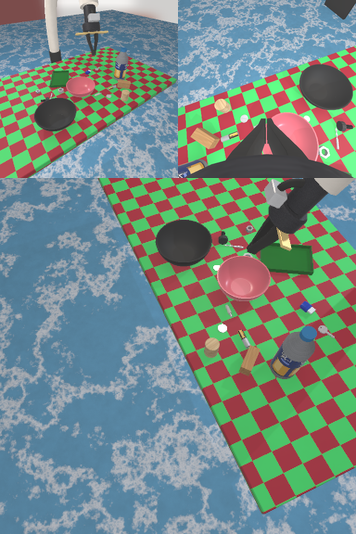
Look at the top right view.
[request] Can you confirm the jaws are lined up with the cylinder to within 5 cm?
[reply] No
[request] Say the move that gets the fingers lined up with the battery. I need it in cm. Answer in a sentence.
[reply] Translate 10.6 cm left and 10.1 cm down.
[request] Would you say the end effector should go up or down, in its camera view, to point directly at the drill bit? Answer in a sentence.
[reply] Nudge it down.
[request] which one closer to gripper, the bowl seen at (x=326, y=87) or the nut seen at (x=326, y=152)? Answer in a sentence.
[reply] The closer one is the nut.
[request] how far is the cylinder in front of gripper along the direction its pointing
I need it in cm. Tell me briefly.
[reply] Estimated 17.9 cm.
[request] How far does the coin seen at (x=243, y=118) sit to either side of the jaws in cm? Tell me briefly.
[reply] Around 7.1 cm left.
